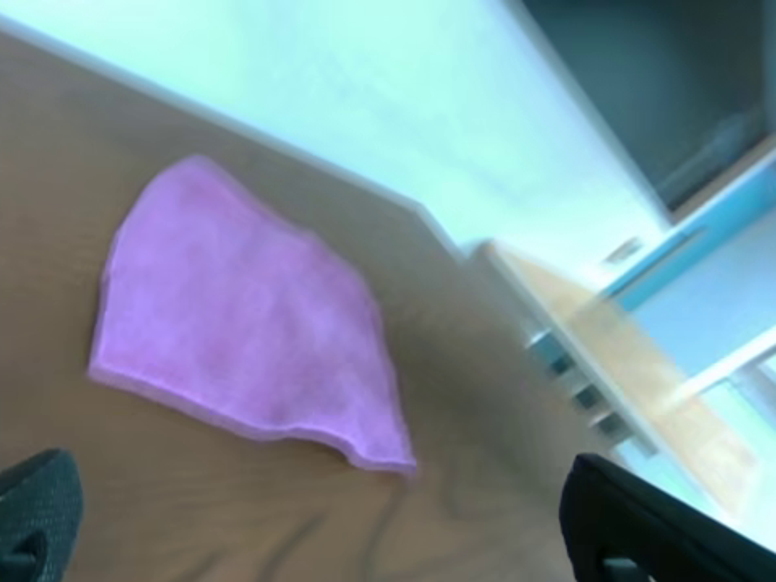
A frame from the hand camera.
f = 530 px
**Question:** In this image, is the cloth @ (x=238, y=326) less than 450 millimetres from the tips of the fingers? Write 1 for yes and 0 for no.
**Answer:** 1

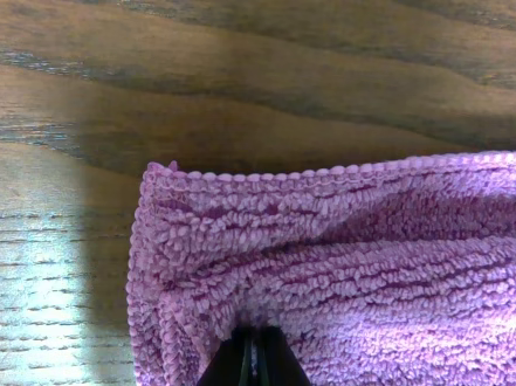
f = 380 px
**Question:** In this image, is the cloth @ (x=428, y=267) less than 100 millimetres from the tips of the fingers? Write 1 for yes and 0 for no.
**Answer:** 1

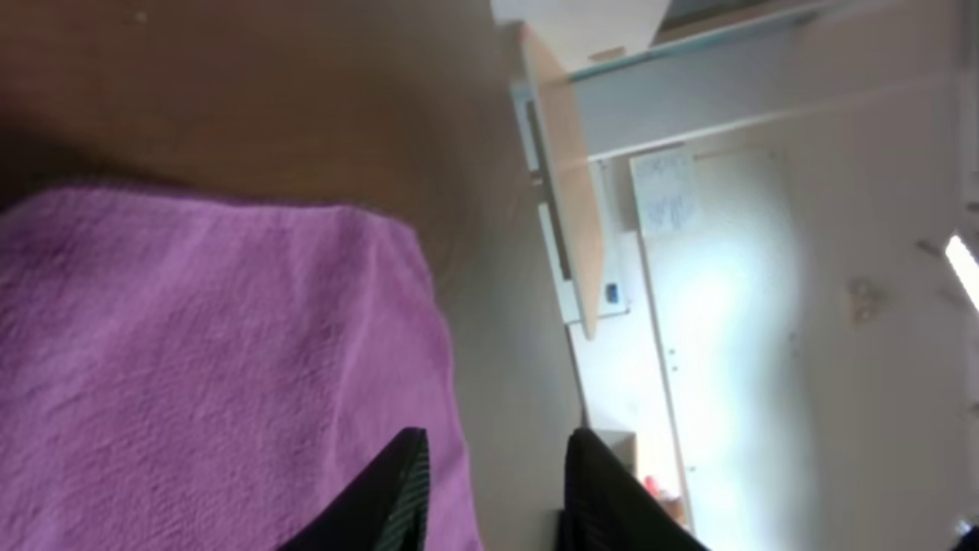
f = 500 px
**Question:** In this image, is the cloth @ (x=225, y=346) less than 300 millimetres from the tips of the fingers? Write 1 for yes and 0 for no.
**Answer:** 1

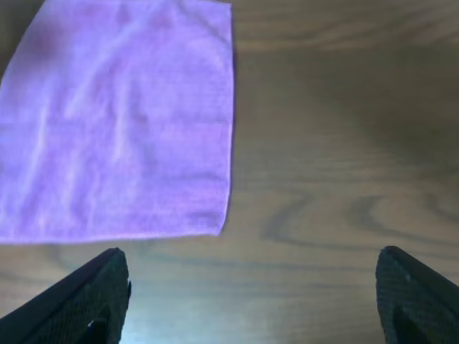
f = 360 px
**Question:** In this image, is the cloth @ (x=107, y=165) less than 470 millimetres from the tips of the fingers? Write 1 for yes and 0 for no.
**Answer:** 1

